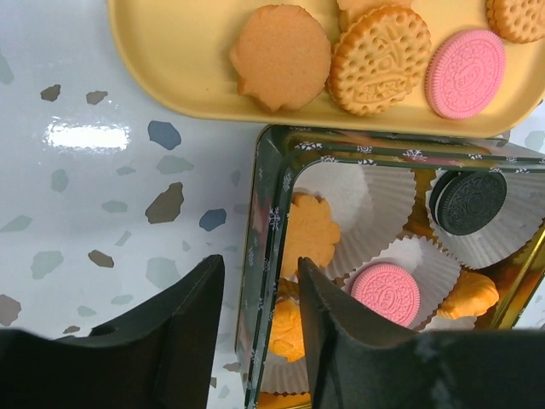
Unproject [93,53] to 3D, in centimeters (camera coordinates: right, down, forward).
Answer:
(-7.4, -6.2, 13.1)

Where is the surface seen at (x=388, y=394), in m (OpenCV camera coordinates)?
(0.014, 0.023, 0.041)

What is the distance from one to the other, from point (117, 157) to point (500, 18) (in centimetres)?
19.4

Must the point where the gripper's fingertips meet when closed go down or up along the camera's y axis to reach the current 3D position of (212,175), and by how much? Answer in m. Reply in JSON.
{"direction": "up", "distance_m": 0.041}

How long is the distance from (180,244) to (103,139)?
0.07m

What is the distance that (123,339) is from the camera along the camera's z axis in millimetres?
62

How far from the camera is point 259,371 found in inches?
6.69

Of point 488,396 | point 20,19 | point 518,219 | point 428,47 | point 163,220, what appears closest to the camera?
point 488,396

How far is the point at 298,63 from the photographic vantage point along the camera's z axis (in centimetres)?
13.5

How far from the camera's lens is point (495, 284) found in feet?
0.71

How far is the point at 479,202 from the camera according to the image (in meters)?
0.20

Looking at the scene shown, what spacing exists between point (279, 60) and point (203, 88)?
3.6cm

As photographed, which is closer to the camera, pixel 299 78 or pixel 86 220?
pixel 299 78

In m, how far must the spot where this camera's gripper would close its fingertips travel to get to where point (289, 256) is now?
0.03

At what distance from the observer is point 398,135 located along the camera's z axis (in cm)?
16.6

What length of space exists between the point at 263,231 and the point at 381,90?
0.277 feet

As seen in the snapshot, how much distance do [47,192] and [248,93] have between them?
0.10m

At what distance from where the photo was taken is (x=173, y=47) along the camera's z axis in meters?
0.14

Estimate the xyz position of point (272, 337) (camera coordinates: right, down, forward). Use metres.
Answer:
(-0.004, 0.079, 0.201)

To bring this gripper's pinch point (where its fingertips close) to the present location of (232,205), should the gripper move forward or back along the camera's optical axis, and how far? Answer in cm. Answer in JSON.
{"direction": "forward", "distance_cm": 3.1}

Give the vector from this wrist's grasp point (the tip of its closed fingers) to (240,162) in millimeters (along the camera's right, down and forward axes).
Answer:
(-11, -47, 21)

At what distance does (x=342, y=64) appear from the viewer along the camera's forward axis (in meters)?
0.14

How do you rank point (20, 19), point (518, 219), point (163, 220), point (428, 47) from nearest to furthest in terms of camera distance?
point (20, 19)
point (428, 47)
point (163, 220)
point (518, 219)

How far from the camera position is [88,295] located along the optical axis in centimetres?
18.0

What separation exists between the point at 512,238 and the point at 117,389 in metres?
0.23

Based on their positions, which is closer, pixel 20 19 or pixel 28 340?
pixel 28 340

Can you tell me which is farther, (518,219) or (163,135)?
(518,219)
